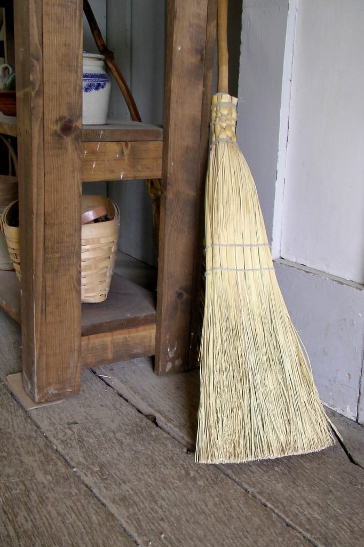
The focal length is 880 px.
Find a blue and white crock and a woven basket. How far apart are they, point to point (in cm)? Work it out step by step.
Blue and white crock: at (94, 90), depth ~ 161.0 cm
Woven basket: at (98, 250), depth ~ 167.7 cm
Difference across the image ~ 29.3 cm
Depth difference = 167.7 - 161.0 = 6.7 cm
Total distance = sqrt(difference across the image**2 + depth difference**2) = sqrt(29.3**2 + 6.7**2) = 30.1 cm
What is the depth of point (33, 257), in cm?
152.9
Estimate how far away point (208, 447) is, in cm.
145.0
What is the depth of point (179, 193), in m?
1.640
